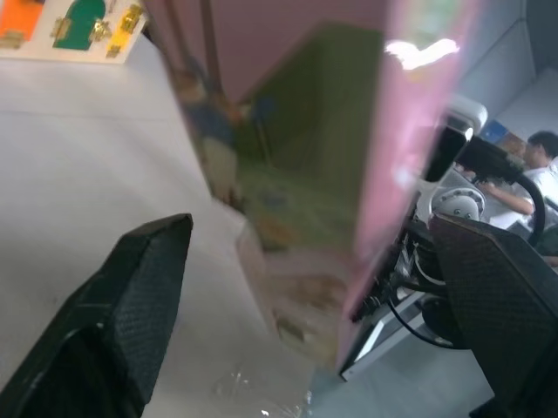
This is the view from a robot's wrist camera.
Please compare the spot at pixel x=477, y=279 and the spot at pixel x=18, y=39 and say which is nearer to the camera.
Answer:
The spot at pixel x=477, y=279.
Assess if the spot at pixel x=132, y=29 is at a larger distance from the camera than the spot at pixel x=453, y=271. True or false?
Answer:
True.
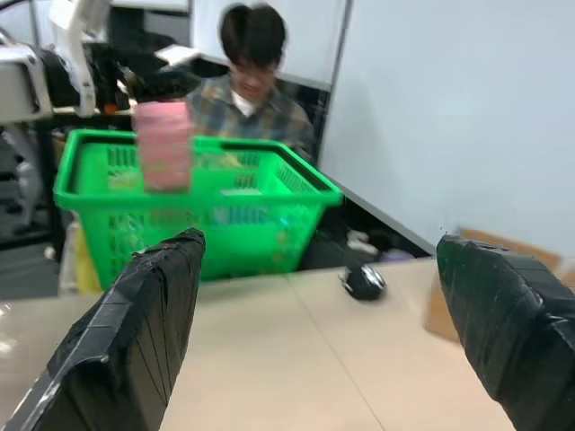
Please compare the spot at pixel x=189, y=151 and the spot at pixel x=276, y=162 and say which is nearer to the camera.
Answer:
The spot at pixel x=189, y=151.
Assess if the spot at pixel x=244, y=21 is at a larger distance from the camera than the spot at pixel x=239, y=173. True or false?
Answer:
True.
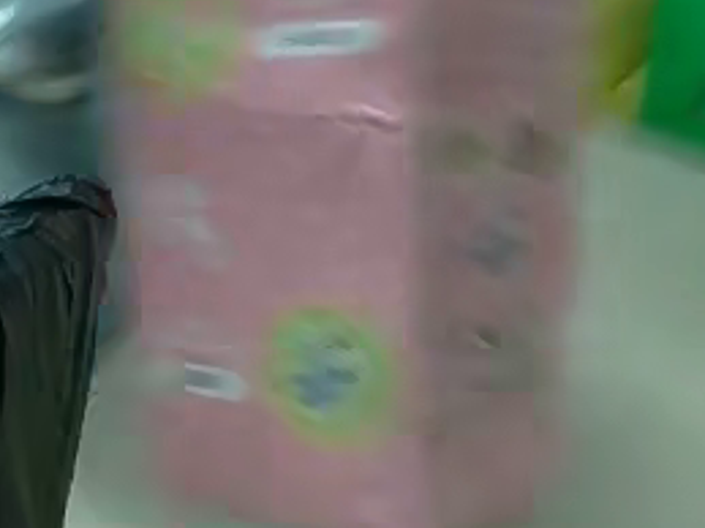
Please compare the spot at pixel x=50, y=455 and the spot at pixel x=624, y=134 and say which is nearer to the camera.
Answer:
The spot at pixel x=50, y=455.
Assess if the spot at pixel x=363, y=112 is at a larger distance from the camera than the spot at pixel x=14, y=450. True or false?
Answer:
True.
